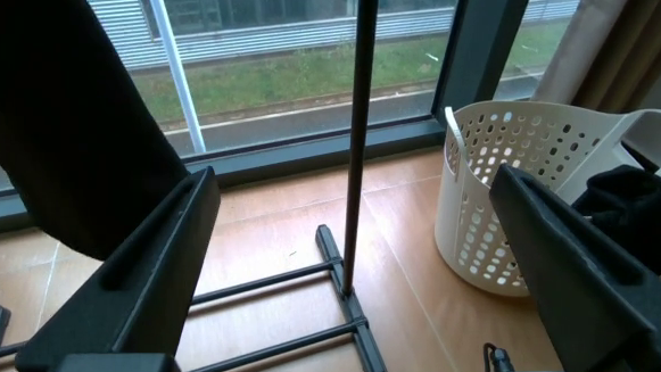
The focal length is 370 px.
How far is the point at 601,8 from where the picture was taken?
857 millimetres

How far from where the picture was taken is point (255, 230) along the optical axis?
40.07 inches

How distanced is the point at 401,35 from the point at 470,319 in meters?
0.784

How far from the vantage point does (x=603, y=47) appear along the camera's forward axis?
91.2 centimetres

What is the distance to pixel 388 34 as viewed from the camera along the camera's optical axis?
1055 millimetres

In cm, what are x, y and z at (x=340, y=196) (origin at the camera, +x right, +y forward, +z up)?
(3.1, 112.6, -3.0)

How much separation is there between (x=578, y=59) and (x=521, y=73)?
1.111 ft

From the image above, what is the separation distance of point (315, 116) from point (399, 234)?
1.479ft

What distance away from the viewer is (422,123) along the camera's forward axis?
1.282 m

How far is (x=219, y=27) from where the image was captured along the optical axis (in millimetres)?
903

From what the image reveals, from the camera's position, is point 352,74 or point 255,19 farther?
point 352,74

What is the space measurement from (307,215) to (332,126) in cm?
32.5

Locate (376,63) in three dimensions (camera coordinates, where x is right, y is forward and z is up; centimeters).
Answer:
(13.6, 111.1, 36.9)

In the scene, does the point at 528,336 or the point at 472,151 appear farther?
the point at 472,151

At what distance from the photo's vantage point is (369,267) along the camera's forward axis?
0.935m

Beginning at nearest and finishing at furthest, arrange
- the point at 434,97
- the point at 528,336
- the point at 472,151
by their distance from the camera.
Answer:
1. the point at 528,336
2. the point at 472,151
3. the point at 434,97

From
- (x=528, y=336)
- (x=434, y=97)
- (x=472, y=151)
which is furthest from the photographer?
(x=434, y=97)

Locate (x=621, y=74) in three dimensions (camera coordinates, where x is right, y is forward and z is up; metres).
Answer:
(0.758, 0.955, 0.290)

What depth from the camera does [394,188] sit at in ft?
3.767

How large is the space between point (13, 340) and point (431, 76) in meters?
1.300

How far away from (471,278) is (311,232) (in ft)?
1.390

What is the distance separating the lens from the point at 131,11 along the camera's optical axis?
0.825 m
